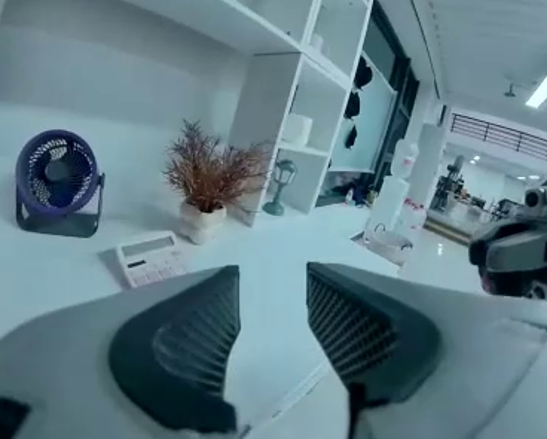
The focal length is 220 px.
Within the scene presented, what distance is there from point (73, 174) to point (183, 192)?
0.219 metres

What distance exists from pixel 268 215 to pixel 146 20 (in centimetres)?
70.7

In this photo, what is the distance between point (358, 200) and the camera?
2.715 m

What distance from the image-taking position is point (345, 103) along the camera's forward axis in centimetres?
68.6

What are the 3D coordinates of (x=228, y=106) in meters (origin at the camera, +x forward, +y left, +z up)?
(0.736, 0.168, 0.409)

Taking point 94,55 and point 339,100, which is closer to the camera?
point 94,55

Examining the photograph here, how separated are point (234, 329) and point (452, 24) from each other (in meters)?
3.435

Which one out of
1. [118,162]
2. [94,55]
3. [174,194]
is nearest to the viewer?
[94,55]

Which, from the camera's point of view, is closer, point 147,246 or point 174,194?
point 147,246

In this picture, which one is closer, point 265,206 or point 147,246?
point 147,246

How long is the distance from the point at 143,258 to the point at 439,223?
5033 millimetres

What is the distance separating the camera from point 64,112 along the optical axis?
38.7 cm

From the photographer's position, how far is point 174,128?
0.636 meters

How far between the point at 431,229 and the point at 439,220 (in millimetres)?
229

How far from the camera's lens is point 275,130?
0.554m

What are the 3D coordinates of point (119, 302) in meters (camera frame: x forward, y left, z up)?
(0.077, 0.057, -0.035)

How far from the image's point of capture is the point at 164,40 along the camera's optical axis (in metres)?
0.463

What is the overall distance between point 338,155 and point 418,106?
99.88 inches

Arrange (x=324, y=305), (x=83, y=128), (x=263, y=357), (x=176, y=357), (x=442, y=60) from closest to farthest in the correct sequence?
(x=176, y=357)
(x=324, y=305)
(x=263, y=357)
(x=83, y=128)
(x=442, y=60)

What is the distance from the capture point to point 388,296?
0.253ft

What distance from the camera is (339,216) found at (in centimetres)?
223.1

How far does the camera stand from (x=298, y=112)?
31.21 inches

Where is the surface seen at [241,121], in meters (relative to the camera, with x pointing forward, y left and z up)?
(0.646, 0.100, 0.304)
